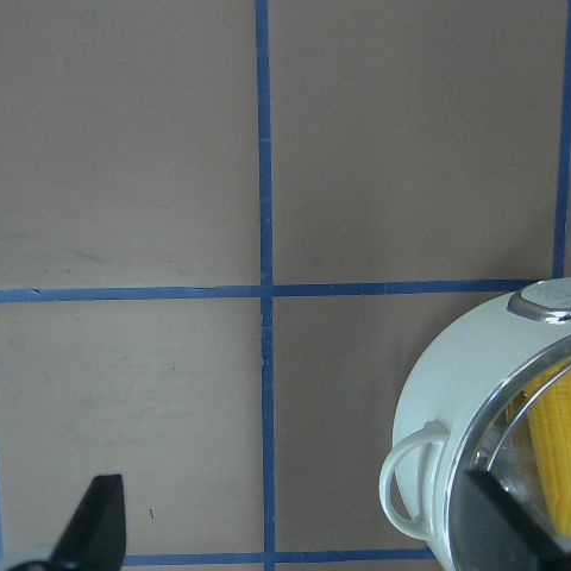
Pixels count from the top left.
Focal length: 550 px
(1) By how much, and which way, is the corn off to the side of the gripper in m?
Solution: 0.208 m right
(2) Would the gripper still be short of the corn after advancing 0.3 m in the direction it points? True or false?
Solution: false
